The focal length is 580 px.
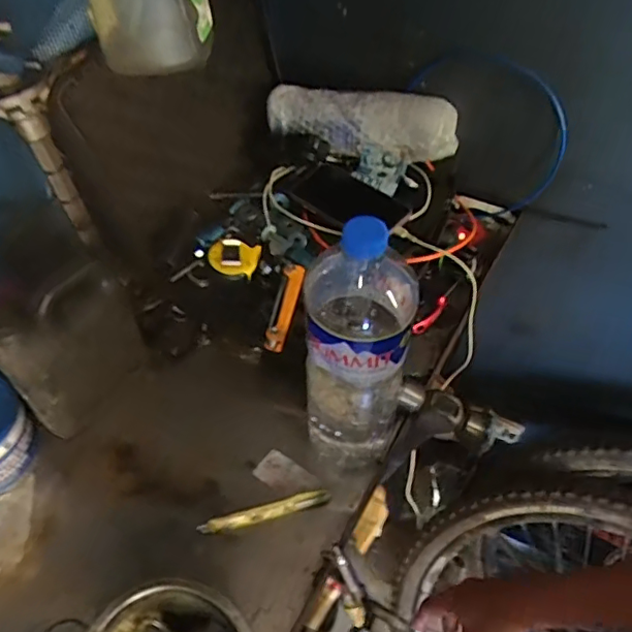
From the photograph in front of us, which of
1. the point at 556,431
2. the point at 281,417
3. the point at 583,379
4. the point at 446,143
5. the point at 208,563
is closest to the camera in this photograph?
the point at 208,563

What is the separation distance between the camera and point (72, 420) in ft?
2.075

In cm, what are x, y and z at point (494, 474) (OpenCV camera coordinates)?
(31.2, 27.8, 102.4)

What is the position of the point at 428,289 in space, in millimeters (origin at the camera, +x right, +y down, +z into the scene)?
(159, -37, 828)

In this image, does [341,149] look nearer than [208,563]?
No

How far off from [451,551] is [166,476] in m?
0.642

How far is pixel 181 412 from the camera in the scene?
0.658m

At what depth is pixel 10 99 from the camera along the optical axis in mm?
476

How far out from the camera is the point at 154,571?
56.2 cm

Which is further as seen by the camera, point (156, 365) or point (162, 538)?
point (156, 365)

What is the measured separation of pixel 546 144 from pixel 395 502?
755 mm

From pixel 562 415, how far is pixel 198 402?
716 mm

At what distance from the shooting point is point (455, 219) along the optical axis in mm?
812

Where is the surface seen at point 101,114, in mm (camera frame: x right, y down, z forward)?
(-221, -208, 603)

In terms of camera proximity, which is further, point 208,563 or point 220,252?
point 220,252

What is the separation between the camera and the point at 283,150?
777mm

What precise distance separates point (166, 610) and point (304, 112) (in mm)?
601

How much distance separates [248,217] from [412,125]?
24.1cm

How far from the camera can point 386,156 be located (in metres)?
0.774

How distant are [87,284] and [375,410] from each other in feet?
1.000

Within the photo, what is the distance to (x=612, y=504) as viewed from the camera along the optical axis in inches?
34.88

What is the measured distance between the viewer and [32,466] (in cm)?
61.3

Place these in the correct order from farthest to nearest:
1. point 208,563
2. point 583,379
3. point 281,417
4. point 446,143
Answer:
1. point 583,379
2. point 446,143
3. point 281,417
4. point 208,563
